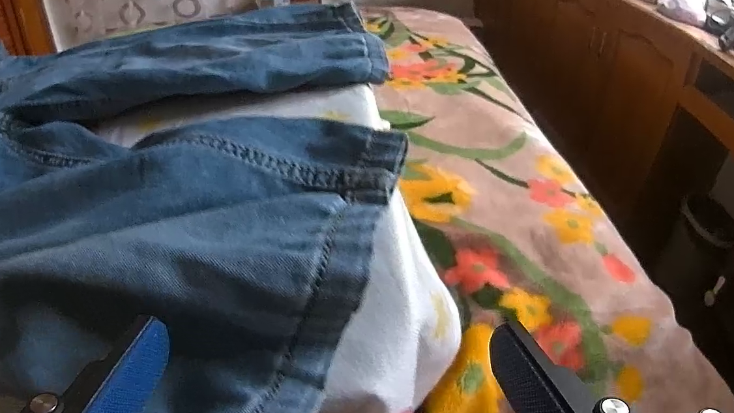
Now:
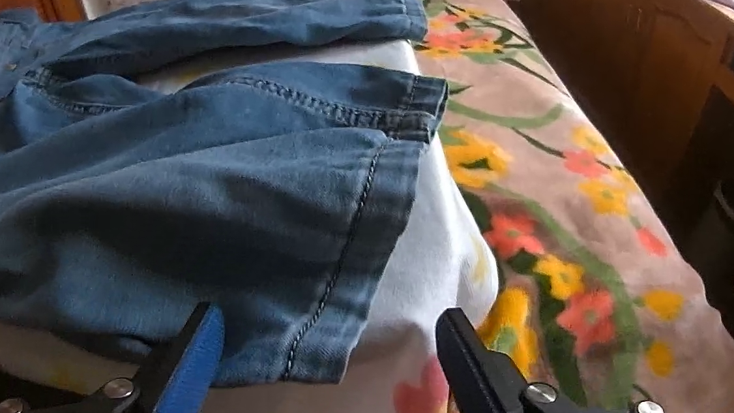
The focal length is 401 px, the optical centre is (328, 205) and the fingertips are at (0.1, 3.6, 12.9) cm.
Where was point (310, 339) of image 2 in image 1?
[271, 410]
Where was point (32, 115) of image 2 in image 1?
out of view
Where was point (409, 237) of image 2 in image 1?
[367, 305]
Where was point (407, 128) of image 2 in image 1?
[365, 188]
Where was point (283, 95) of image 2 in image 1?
[240, 155]
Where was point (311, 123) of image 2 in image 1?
[268, 185]
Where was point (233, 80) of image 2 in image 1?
[189, 139]
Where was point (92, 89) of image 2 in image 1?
[53, 138]
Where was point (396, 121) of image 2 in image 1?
[354, 181]
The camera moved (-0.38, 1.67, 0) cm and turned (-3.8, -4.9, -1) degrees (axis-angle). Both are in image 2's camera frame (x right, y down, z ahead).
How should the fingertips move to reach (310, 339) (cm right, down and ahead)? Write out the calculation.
In image 1: (271, 410)
Lens distortion: too large to triangulate
Estimated depth ≈ 11.5 cm
Right of the camera ≈ -0.5 cm
Down from the camera ≈ 4.0 cm
Offset = (right, down, depth) - fingertips = (-0.5, 4.0, 11.5) - (0.1, 3.6, 12.9) = (-0.6, 0.4, -1.4) cm
Between the fingers? yes
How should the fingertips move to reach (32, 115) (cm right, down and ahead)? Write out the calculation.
In image 1: out of view, so can't triangulate
Estimated depth ≈ 22.9 cm
Right of the camera ≈ -21.6 cm
Down from the camera ≈ -6.6 cm
Offset = (right, down, depth) - fingertips = (-21.6, -6.6, 22.9) - (0.1, 3.6, 12.9) = (-21.7, -10.2, 10.0) cm
Between the fingers? no
